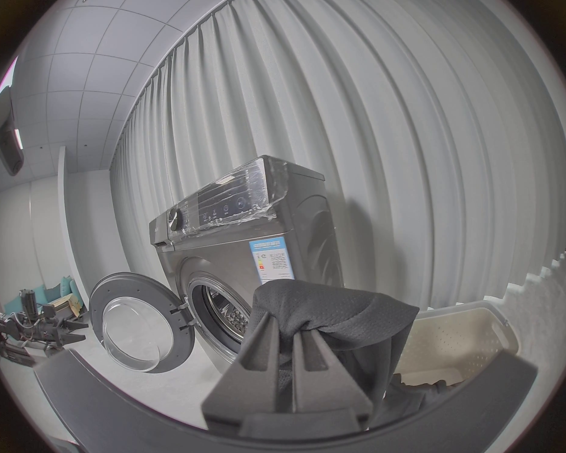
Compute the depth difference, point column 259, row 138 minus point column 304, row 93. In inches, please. 6.2 in.
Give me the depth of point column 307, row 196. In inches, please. 14.3 in.
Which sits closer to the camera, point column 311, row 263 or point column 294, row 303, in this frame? Point column 294, row 303.
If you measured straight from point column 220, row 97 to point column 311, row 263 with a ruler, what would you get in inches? 46.3 in.
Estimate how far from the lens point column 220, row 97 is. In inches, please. 32.6 in.
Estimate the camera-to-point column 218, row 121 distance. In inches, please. 35.9 in.
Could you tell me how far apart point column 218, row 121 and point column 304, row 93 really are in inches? 23.9 in.
